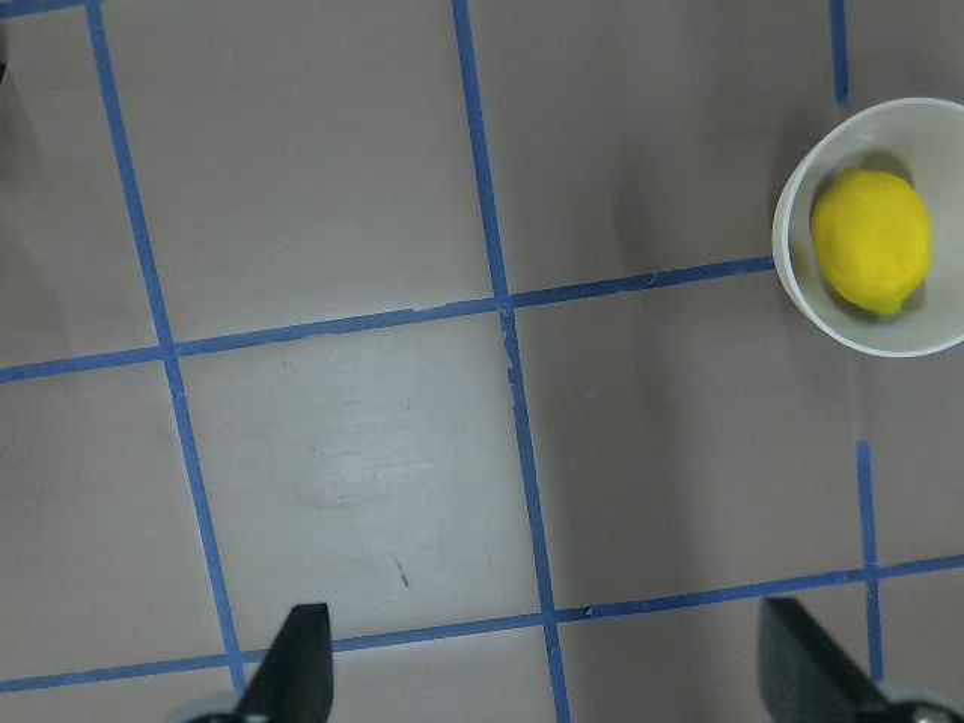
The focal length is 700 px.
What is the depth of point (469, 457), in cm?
50.0
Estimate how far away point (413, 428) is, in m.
0.497
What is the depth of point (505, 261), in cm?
47.8
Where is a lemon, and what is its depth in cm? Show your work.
Location: (871, 222)
Opposite edges: (871, 170), (871, 311)
Apparent size = 311 − 170 = 141 px
Real size ≈ 8.6 cm
Depth = focal length × real size ÷ apparent size = 700 × 8.6 ÷ 141 = 42.7 cm
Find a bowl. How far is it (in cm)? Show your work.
Location: (909, 136)
Opposite edges: (868, 109), (868, 353)
Apparent size = 353 − 109 = 244 px
Real size ≈ 14.2 cm
Depth = focal length × real size ÷ apparent size = 700 × 14.2 ÷ 244 = 40.7 cm
